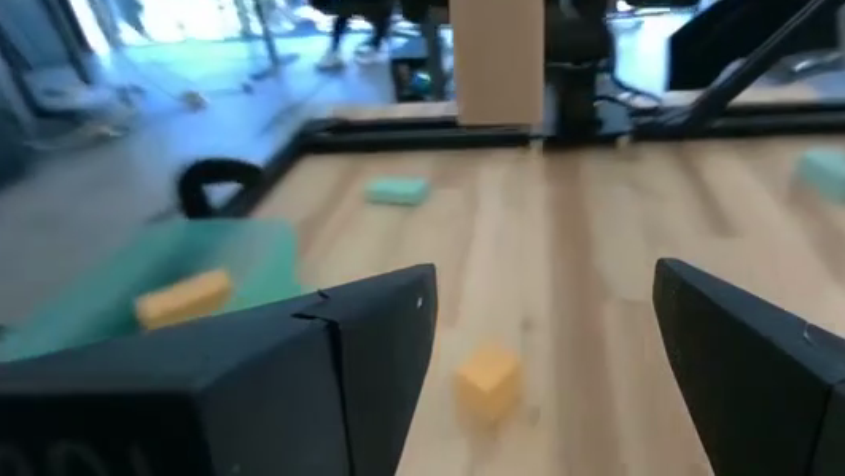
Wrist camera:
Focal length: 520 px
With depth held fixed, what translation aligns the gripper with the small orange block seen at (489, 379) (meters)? 0.015m to the left, 0.148m down
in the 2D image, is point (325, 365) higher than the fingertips no
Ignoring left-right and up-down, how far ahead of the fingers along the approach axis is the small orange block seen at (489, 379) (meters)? roughly 0.148m
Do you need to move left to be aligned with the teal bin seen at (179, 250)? yes
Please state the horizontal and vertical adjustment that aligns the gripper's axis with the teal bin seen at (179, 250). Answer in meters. 0.270m to the left, 0.130m down
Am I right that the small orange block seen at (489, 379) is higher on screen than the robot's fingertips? no
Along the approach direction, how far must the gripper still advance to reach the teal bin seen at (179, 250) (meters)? roughly 0.279m
